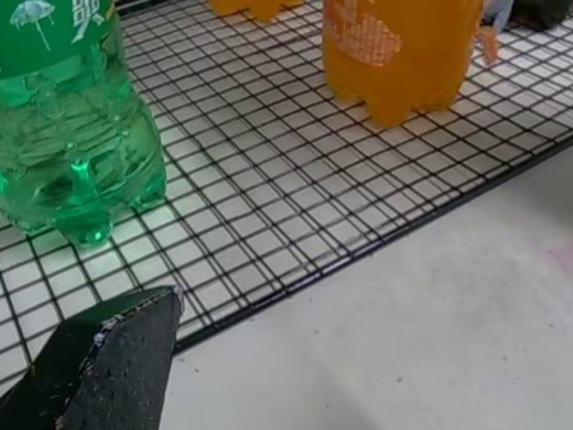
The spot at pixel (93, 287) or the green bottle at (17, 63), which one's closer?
green bottle at (17, 63)
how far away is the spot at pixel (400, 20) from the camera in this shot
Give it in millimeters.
219
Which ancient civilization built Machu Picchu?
The Inca
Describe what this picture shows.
Plastic bottles, including a green one and an orange one, stand on a black wire grid above a pale surface, with a dark gripper finger in the lower left corner.
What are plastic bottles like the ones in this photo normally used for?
Holding drinks
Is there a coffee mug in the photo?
No, there is no coffee mug in the photo.
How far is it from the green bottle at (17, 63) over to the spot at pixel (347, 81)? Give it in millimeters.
126
